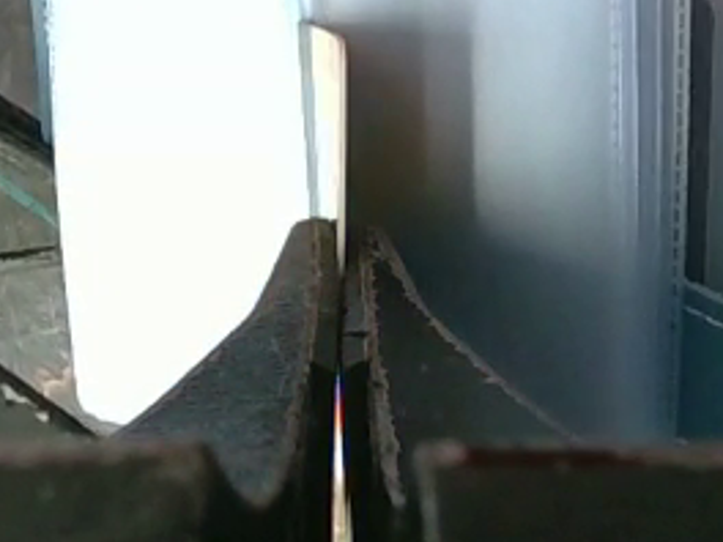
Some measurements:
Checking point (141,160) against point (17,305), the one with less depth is point (141,160).
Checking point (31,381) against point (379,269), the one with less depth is point (379,269).
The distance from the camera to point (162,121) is 19.1 centimeters.
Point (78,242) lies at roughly 21.3 centimeters from the camera.
